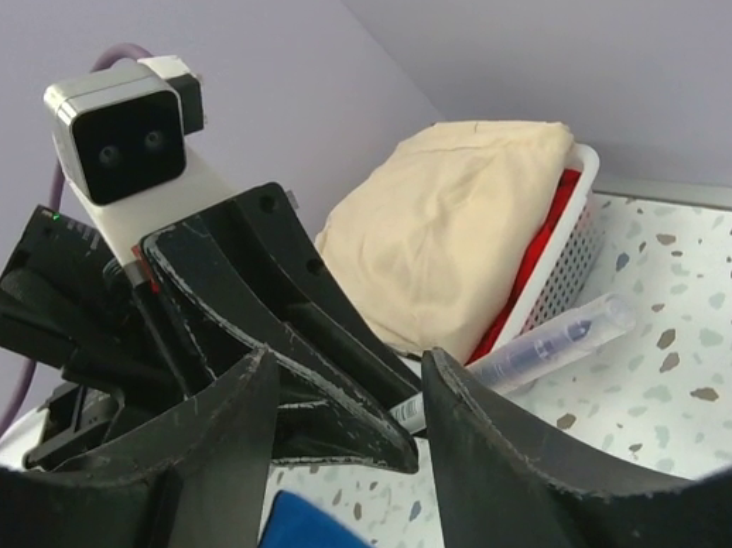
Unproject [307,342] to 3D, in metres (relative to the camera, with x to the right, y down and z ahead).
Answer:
(-0.020, 0.024, 0.191)

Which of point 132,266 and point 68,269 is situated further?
point 68,269

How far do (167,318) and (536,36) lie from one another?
0.461 metres

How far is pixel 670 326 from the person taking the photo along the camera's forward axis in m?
0.486

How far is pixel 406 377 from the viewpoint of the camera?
0.608 ft

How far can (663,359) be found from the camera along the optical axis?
1.552 ft

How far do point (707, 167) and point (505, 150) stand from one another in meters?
0.193

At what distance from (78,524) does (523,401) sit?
1.784 ft

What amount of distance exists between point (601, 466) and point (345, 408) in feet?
0.371

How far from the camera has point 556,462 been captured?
0.075 meters

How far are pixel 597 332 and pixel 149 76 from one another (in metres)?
0.180

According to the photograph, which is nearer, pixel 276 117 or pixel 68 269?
pixel 68 269

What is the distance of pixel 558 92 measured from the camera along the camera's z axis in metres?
0.585

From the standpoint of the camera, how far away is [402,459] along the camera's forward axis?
167 millimetres

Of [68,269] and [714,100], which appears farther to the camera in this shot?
[714,100]

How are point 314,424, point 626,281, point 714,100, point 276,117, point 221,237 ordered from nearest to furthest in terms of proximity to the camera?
point 314,424, point 221,237, point 714,100, point 626,281, point 276,117

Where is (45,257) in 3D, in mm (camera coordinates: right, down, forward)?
(-149, -8, 253)

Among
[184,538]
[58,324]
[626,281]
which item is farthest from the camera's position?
[626,281]

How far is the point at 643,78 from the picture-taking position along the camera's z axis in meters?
0.484

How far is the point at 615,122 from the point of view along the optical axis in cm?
56.7

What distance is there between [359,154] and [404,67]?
13.2cm

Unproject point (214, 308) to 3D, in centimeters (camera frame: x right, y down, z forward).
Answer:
(-5.3, 1.2, 19.3)

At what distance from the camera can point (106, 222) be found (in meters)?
0.212
